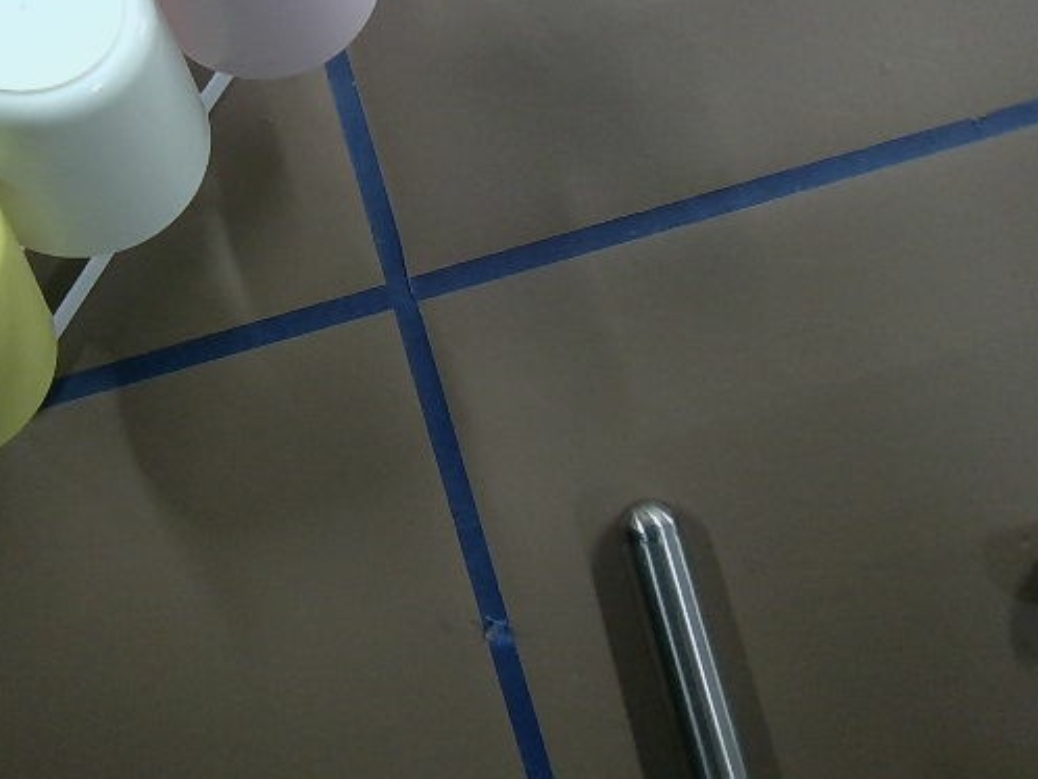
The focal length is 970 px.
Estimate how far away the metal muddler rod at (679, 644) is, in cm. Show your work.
Actual size ≈ 1.9 cm
Endpoints: (659, 650), (709, 636)
Size in pixels = sqrt((709 - 659)^2 + (650 - 636)^2) = 52 px
Distance = focal length * actual size / size in pixels = 970 * 1.9 / 52 = 35.4 cm
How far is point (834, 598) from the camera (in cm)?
37.1
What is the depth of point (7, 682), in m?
0.37
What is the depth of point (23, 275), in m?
0.26
